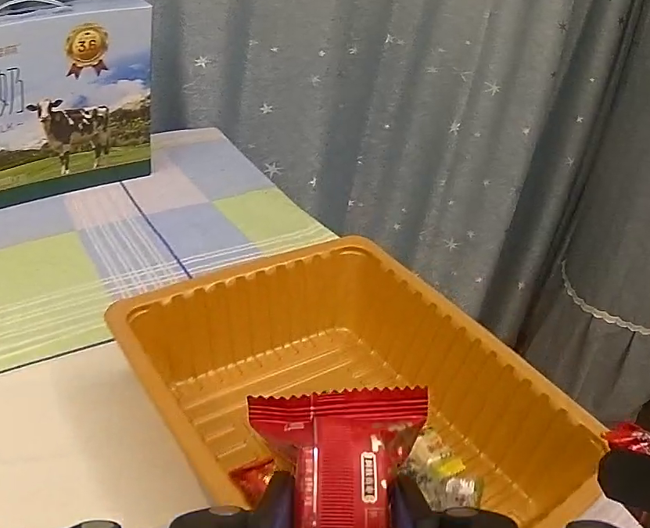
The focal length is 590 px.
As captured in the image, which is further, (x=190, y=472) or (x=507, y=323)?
(x=507, y=323)

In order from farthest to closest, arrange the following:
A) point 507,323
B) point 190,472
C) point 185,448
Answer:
point 507,323 > point 190,472 > point 185,448

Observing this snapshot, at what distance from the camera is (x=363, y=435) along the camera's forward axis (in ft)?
0.460

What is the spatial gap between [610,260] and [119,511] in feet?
3.887

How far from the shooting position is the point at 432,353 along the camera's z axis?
0.404 metres

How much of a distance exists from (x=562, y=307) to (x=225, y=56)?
3.181 feet

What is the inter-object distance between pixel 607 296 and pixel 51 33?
1202 millimetres

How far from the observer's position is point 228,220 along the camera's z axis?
0.591m

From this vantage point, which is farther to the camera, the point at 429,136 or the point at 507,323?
the point at 507,323

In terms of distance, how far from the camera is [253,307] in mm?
413

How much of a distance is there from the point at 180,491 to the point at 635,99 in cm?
120.1

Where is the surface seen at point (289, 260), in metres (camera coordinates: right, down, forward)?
(-0.026, -0.003, 0.425)

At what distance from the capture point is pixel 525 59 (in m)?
1.072

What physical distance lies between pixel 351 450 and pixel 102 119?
0.560 meters

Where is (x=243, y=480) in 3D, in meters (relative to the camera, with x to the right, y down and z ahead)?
(-0.046, 0.119, 0.306)

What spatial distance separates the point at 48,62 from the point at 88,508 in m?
0.444

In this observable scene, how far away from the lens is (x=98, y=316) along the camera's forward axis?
0.441 meters

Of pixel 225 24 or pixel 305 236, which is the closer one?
pixel 305 236

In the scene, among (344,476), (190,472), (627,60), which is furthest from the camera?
(627,60)

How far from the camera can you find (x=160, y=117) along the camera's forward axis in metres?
0.835

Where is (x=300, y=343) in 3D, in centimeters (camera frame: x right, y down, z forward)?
(-1.9, 6.0, 44.4)

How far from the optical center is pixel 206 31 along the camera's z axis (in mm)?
797

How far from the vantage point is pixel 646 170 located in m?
1.074
